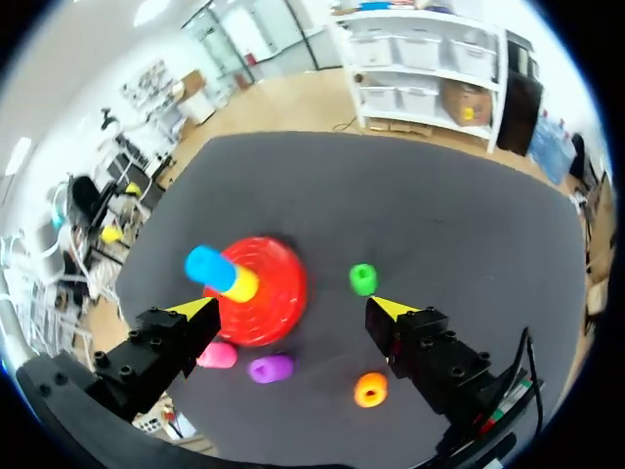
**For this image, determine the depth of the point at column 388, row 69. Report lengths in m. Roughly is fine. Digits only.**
0.93

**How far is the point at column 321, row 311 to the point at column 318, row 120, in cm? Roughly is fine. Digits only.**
193

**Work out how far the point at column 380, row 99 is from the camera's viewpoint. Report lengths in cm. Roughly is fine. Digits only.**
121

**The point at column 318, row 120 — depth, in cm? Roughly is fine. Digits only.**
180

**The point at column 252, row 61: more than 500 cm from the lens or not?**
No.

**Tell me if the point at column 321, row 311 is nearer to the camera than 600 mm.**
Yes.

